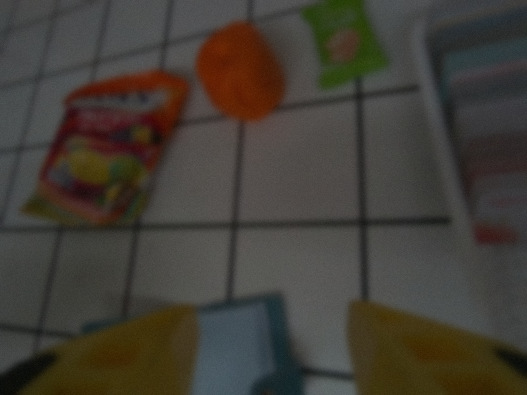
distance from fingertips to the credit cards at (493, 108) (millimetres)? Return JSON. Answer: {"estimate_mm": 158}
